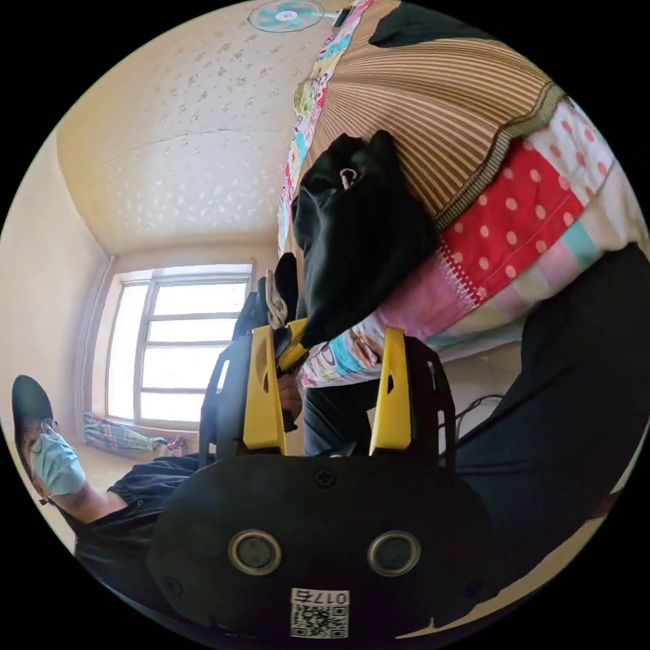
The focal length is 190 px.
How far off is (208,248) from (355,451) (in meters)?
2.331

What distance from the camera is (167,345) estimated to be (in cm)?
156.6

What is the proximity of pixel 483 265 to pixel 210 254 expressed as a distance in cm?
234.6

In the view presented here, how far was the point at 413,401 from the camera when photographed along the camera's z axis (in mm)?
70

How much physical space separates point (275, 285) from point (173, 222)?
176.7cm

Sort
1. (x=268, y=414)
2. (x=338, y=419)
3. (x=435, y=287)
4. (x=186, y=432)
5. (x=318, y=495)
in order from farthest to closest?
1. (x=186, y=432)
2. (x=338, y=419)
3. (x=435, y=287)
4. (x=268, y=414)
5. (x=318, y=495)

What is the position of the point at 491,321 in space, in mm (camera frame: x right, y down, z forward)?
(128, -8, 114)

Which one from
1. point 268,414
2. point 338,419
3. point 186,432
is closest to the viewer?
point 268,414

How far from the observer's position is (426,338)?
0.163 m

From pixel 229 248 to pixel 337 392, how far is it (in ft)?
6.734

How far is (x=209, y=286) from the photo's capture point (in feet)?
6.349

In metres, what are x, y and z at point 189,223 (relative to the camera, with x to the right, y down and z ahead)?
(-1.399, -1.103, 1.455)

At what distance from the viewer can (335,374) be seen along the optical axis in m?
0.422

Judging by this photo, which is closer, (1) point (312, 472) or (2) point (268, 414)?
(1) point (312, 472)

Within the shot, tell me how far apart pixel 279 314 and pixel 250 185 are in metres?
1.415

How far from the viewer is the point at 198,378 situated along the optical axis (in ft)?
5.262

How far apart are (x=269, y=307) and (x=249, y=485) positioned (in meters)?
0.679

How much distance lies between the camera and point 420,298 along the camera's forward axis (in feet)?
0.499

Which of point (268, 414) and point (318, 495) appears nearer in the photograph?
point (318, 495)

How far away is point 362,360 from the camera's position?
0.968ft

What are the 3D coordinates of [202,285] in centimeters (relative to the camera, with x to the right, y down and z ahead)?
(-144.2, -54.3, 191.1)

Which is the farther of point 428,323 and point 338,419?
point 338,419

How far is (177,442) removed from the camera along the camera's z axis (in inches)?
47.12
